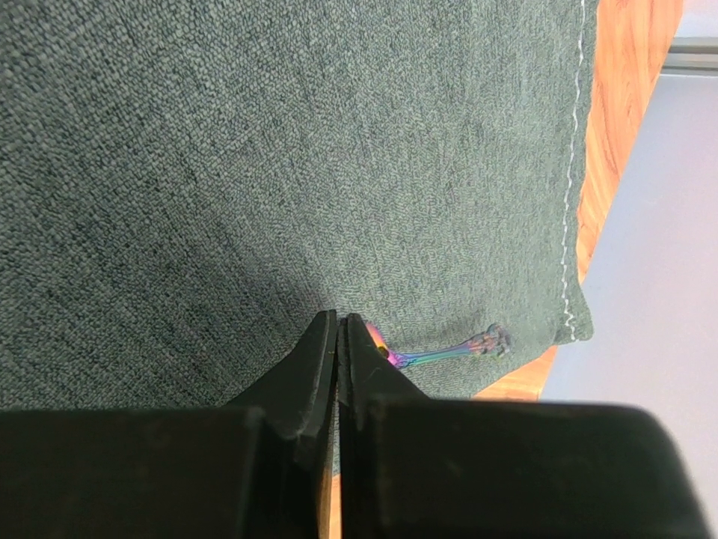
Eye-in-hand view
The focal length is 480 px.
Operator: If I'm looking through this camera, how far away is the spot at (20, 362)? Tell me briefly.
Robot: 3.3 inches, roughly.
Operator: Give me the direct distance from the spot at (321, 389) to the spot at (271, 305). Tell me briefly.
Robot: Straight line: 2.0 inches.
Operator: How much distance separates the camera from the spot at (321, 389)? Tell me briefly.
Robot: Roughly 3.5 inches from the viewpoint.
